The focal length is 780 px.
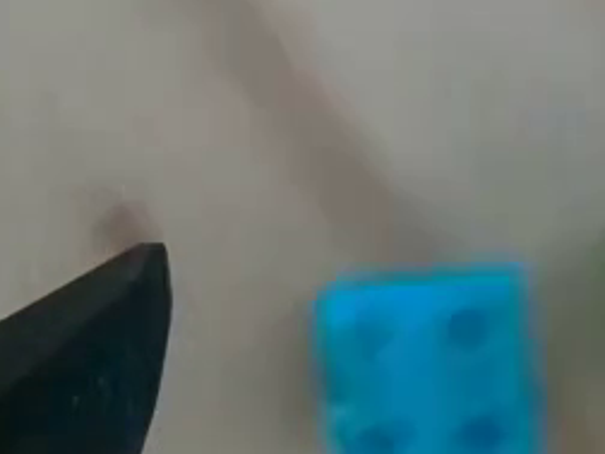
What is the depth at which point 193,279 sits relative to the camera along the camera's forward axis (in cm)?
13.4

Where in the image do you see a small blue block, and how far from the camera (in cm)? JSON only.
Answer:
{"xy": [430, 373], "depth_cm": 10.8}

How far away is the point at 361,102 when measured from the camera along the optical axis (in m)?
0.128

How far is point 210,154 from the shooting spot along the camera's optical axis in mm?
133

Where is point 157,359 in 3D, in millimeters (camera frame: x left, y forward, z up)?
(18, 104, -17)

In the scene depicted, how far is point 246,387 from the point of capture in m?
0.133

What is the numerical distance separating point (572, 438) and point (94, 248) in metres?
0.084

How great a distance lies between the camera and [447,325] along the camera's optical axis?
107 mm

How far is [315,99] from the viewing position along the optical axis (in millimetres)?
129

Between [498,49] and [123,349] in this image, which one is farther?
[498,49]

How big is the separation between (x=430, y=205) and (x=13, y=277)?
0.238 ft

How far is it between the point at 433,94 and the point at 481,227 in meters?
0.023

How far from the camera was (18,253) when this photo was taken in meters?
0.139

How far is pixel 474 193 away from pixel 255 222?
0.036 m

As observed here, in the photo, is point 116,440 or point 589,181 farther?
point 589,181

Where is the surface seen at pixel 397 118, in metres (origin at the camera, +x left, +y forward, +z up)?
(-0.016, 0.127, 0.018)

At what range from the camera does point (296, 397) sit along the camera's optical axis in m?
0.132

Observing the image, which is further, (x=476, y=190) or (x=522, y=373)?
(x=476, y=190)
